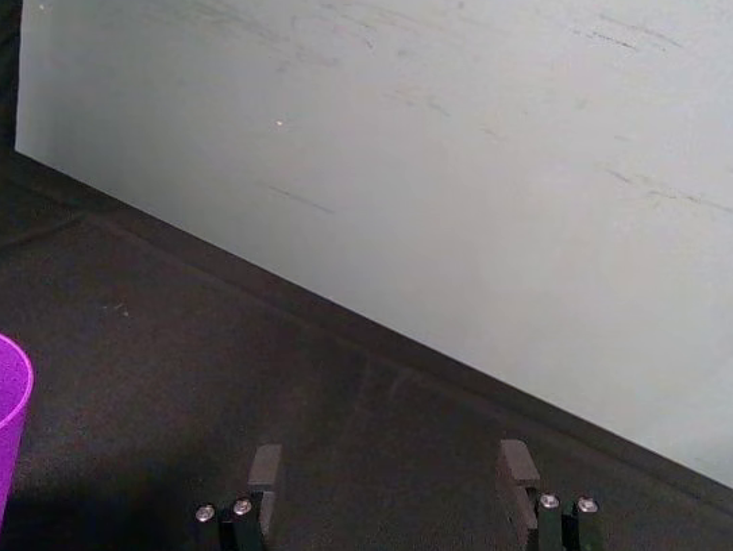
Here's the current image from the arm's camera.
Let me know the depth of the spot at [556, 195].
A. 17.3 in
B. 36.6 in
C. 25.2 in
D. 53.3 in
C
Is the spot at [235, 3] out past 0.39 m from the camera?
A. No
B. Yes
B
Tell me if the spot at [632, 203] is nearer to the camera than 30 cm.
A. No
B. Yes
A
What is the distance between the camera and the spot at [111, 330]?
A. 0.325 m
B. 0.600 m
A
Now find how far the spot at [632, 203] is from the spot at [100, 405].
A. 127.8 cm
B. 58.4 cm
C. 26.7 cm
B
